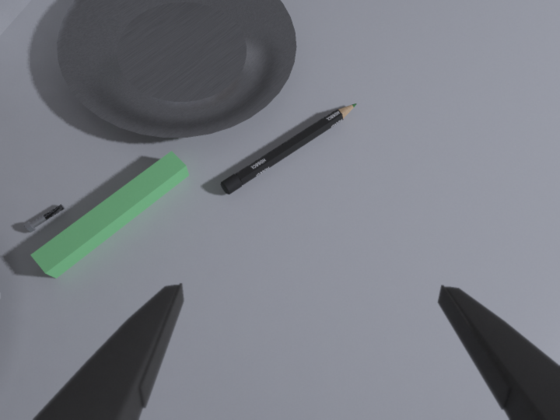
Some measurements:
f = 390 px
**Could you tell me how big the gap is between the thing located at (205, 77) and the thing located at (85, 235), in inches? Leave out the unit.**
0.3

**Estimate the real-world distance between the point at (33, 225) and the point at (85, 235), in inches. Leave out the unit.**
1.5

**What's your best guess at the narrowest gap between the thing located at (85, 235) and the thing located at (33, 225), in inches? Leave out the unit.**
0.7

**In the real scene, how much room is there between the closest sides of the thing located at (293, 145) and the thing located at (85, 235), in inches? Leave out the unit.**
0.9

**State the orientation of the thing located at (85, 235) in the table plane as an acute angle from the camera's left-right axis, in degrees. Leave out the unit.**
45

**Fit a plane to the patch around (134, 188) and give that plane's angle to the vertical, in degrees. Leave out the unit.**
90

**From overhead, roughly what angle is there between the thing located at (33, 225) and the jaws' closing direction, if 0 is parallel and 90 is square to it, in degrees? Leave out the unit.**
40

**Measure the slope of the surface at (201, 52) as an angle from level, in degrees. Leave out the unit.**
0

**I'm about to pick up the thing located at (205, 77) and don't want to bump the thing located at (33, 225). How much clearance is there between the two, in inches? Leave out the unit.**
2.4

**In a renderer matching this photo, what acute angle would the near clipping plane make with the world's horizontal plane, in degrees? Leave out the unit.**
22

